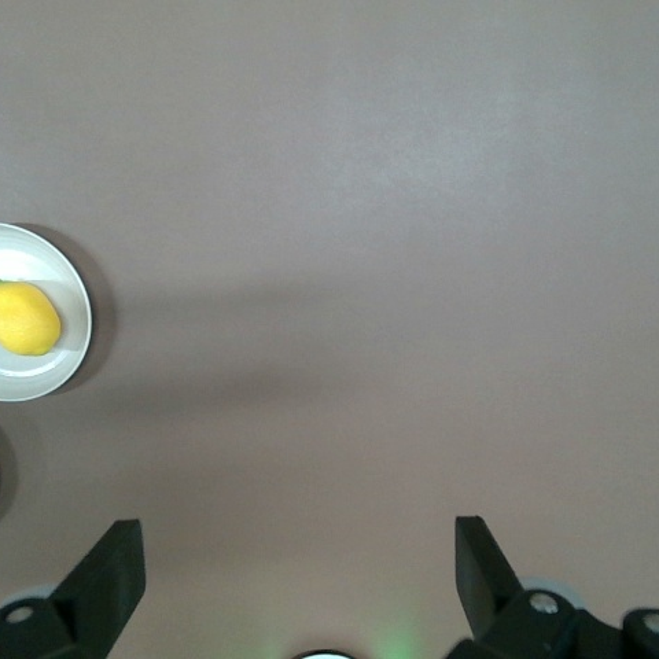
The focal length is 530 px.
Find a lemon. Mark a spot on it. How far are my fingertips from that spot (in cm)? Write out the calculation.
Where the fingertips would meet: pixel (300, 525), depth ≈ 16.4 cm
Lemon: pixel (22, 319), depth ≈ 52.8 cm
Forward = object depth - fingertip depth = 52.8 - 16.4 = 36.4 cm
Right of the fingertips ≈ -30.3 cm
Down from the fingertips ≈ -7.2 cm
Straight-line distance = sqrt(forward^2 + right^2 + down^2) = sqrt(36.4^2 + (-30.3)^2 + (-7.2)^2) = 47.9 cm
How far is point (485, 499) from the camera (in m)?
0.645
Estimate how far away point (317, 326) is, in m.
0.599
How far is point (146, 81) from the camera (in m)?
0.544
